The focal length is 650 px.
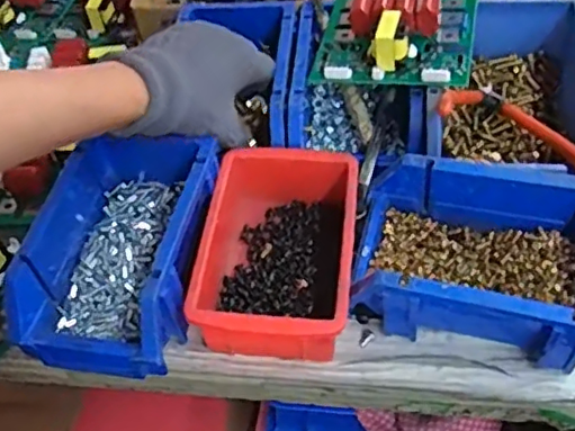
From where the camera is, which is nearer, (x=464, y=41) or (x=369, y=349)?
(x=369, y=349)

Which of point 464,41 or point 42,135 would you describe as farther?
point 464,41

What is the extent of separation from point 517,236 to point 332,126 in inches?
6.71

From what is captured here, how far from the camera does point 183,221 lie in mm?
412

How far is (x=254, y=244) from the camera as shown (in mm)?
477

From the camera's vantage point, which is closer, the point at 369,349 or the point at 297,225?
the point at 369,349

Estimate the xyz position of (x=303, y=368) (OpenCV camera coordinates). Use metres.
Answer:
(0.010, 0.099, 0.420)

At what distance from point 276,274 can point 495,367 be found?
0.16 m

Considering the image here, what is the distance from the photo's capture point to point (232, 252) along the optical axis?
1.560 feet

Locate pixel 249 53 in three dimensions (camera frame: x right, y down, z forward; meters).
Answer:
(-0.029, -0.122, 0.492)

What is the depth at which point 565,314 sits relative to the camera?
0.35 meters

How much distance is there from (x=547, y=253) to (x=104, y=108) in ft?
0.97

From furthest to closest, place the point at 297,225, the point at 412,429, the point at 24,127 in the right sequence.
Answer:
the point at 412,429
the point at 297,225
the point at 24,127

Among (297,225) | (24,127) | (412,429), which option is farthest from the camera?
(412,429)

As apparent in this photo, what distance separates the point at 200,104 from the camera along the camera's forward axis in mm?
446

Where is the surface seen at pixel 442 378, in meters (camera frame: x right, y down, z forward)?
(0.098, 0.103, 0.407)

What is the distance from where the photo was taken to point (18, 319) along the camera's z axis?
0.40 meters

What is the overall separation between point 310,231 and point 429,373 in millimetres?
134

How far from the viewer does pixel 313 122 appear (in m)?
0.52

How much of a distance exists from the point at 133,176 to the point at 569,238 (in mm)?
317

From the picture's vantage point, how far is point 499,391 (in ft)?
1.31

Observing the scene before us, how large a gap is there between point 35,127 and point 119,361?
14.8cm

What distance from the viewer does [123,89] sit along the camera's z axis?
0.41 meters
